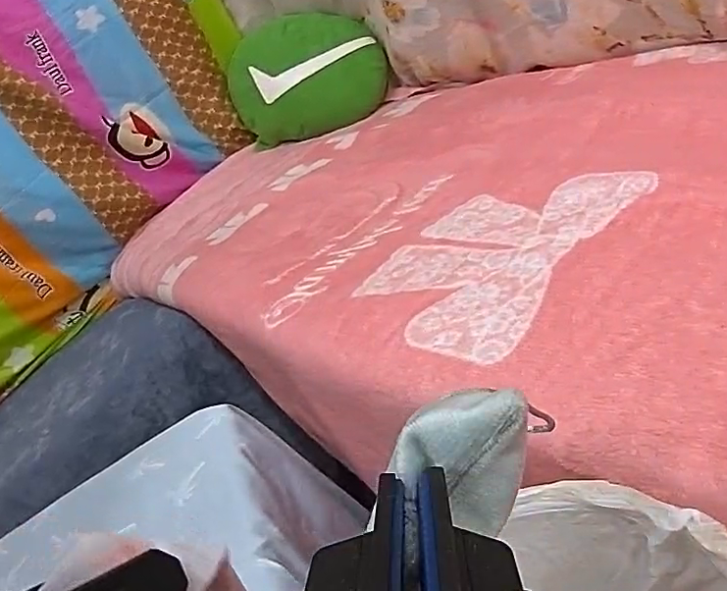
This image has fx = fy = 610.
- How far away does the pale grey-blue drawstring pouch at [475, 444] sit from the point where this was shot? Give it in centimetres.
= 12.2
- Can you measure the pale grey-blue drawstring pouch at [475, 444] to the bin at [701, 571]? Give it in centimetres.
= 24.2
- Is the point at [146, 54] nearer to the camera than the bin at [701, 571], or the other way round?
= bin at [701, 571]
- distance the point at [63, 207] and the point at [88, 364]
Give it in centimetres.
= 32.9
- Do you think the point at [63, 207] or the point at [470, 195] is closer to the camera?
= point at [470, 195]
- Checking: how far is the point at [148, 435] from my camera right now? Give it in centimetres.
= 86.6
